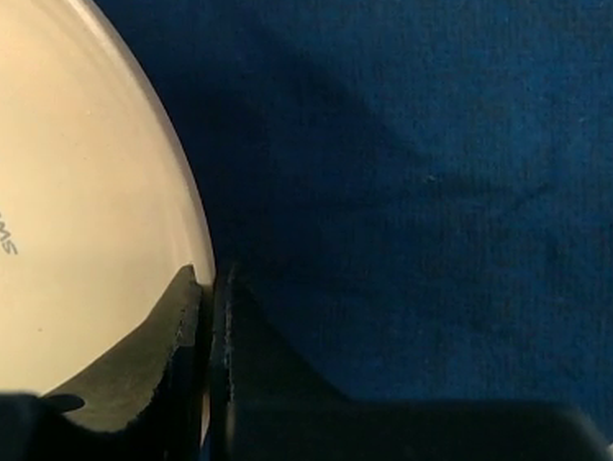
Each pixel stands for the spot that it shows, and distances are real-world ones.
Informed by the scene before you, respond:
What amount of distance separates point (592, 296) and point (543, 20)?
79 millimetres

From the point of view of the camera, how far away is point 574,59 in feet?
0.603

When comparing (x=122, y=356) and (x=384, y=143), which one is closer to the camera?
(x=122, y=356)

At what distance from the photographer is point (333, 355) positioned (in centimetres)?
21.9

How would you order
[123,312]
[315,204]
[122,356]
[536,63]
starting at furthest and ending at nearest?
[315,204], [536,63], [123,312], [122,356]

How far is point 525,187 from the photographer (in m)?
0.193

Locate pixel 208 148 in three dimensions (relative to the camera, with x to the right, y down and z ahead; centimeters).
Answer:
(-3.3, -2.8, 21.7)

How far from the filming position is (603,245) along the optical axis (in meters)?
0.191

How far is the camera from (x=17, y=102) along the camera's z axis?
0.505 ft

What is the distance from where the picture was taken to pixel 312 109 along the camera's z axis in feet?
0.674

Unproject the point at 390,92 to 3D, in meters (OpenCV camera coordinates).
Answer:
(0.025, -0.042, 0.198)

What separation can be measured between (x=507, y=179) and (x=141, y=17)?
13.0 centimetres

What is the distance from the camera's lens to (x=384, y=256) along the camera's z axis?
208 mm

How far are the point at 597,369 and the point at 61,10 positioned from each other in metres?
0.174

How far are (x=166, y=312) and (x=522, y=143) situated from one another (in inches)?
4.91

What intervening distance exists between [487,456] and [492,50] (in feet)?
0.567

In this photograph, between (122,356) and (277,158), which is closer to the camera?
(122,356)

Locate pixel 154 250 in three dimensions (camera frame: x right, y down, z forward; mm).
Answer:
(-37, 5, 156)

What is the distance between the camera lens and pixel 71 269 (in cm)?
16.7

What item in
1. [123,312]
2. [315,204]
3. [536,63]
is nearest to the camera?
[123,312]

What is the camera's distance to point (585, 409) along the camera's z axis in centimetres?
20.0

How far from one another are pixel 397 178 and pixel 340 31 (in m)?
0.048

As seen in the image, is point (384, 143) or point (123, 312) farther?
point (384, 143)
